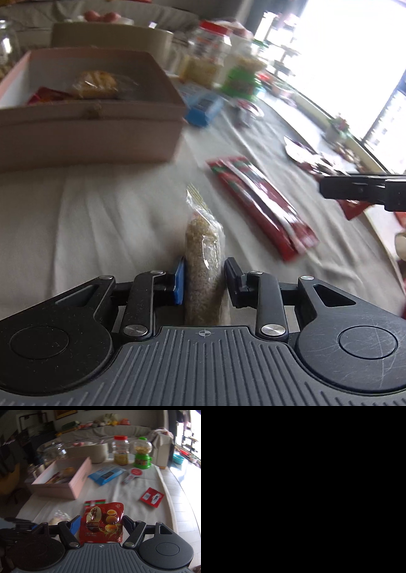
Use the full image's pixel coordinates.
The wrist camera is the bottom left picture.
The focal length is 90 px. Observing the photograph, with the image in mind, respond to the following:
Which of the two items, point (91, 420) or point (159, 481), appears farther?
point (91, 420)

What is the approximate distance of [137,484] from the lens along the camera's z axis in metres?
0.325

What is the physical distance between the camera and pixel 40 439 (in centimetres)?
155.2

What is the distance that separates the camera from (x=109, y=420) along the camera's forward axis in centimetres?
156.2

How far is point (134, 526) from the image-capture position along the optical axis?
9.1 centimetres

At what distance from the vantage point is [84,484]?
1.169 ft

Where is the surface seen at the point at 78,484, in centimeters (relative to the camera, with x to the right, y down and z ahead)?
(-7.9, -3.5, 31.1)

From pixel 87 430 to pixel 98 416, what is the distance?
47.6cm

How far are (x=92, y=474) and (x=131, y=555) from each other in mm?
367

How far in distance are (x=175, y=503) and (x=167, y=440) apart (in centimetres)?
99.3

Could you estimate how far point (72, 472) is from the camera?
1.207 feet

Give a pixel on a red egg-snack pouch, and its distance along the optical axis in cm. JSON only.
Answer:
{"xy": [101, 522], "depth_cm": 11.2}

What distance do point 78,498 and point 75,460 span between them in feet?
0.692

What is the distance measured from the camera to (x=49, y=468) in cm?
39.5

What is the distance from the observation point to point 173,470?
1.356 metres

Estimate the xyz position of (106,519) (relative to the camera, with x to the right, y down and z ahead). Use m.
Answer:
(0.006, 0.030, 0.114)

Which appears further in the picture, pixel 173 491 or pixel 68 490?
pixel 173 491

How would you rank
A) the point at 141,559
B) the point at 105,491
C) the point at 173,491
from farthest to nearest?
the point at 173,491 → the point at 105,491 → the point at 141,559
